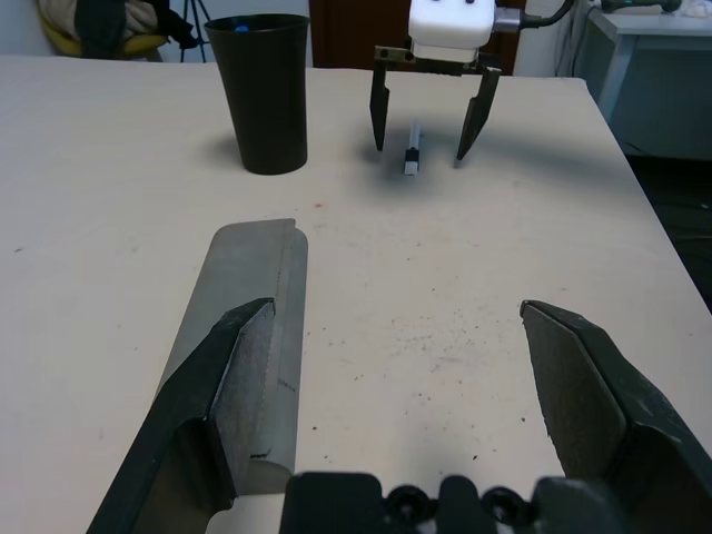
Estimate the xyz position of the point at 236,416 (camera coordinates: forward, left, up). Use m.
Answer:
(0.088, 0.024, -0.029)

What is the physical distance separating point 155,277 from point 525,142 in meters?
0.352

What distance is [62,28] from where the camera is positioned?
4.451ft

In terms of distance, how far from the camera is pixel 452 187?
35.5cm

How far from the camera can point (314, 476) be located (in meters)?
0.063

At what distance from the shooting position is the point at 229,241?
25.1 cm

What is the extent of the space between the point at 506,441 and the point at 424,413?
0.035 meters

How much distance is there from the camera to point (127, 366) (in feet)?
0.708

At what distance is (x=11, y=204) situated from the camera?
13.85 inches

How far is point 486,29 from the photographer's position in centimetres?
25.3

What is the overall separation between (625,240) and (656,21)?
4.138 ft

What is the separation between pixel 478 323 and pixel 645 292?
0.102 m

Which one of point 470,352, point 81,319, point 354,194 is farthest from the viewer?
point 354,194

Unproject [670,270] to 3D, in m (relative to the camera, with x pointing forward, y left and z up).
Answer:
(0.262, -0.189, 0.000)

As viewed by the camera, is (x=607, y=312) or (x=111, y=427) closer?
(x=111, y=427)

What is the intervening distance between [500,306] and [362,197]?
0.149 m

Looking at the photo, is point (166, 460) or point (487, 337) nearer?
point (166, 460)

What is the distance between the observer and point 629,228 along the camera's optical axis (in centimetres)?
30.0

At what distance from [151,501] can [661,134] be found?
7.078ft

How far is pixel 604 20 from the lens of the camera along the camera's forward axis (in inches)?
48.43

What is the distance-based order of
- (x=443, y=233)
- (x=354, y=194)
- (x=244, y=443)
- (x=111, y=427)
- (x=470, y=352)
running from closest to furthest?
(x=244, y=443), (x=111, y=427), (x=470, y=352), (x=443, y=233), (x=354, y=194)

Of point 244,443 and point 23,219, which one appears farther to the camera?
point 23,219

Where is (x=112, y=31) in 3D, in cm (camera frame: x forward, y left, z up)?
(131.6, 73.9, 72.5)
